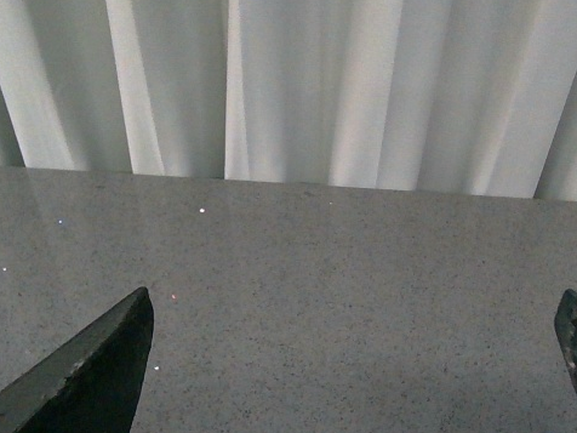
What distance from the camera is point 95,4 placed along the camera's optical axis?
579 mm

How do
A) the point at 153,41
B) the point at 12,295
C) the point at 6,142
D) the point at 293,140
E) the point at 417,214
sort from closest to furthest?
1. the point at 12,295
2. the point at 153,41
3. the point at 417,214
4. the point at 293,140
5. the point at 6,142

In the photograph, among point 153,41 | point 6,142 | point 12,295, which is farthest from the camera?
point 6,142

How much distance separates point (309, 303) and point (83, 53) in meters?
0.438

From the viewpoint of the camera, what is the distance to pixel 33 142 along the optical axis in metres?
0.683

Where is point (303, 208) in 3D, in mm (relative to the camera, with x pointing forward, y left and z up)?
(628, -20, 11)

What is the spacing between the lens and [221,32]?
0.603 metres

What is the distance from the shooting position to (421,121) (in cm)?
61.1

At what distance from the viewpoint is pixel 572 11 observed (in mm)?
508

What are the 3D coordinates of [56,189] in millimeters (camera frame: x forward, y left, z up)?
(658, 312, 36)

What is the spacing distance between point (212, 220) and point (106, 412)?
0.525 meters

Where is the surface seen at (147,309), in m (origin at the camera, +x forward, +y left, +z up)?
(0.099, 0.028, -0.019)

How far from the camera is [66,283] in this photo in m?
0.501

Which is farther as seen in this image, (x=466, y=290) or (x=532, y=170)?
(x=532, y=170)

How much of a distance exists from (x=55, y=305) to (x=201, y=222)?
0.188 meters

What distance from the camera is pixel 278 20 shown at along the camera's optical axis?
553 millimetres

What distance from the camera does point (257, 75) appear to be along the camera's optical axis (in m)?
0.586

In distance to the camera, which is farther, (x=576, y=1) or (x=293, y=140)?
(x=293, y=140)

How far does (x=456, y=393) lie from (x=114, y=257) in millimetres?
372

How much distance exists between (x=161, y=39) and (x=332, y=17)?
20.7cm

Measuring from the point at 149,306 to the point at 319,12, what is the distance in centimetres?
54.5

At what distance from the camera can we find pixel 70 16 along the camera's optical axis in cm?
59.7

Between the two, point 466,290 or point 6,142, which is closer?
point 466,290
